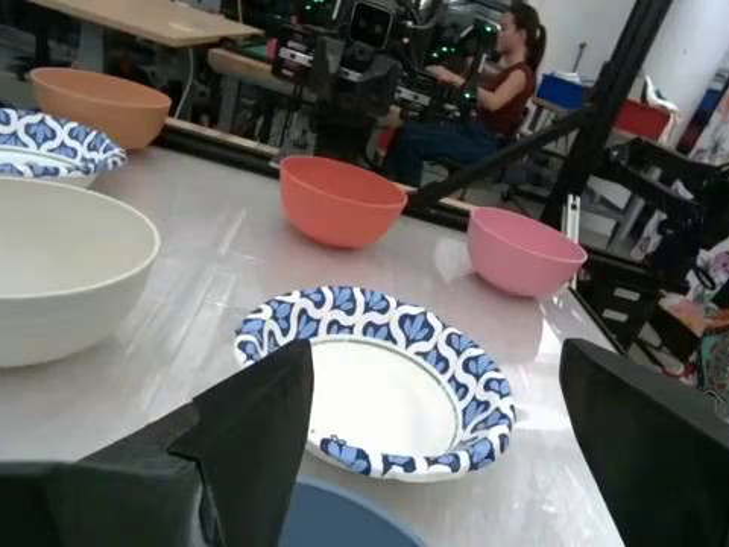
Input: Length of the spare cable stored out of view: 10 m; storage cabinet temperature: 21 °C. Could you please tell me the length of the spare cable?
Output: 10 m
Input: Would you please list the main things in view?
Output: Bowls, a table, gripper fingers, a person, robotic equipment
Input: Under 220 mm from the camera, the central patterned bowl seen at (x=375, y=380)? (yes/no)
Output: No
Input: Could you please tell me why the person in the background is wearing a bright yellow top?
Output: The person's top is actually dark red or brownish, not bright yellow.
Input: Can you tell how far pixel (x=720, y=227) is from the camera? Use millimetres.
Output: 690 mm
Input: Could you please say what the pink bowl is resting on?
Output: The pink bowl is on the pale, shiny tabletop.
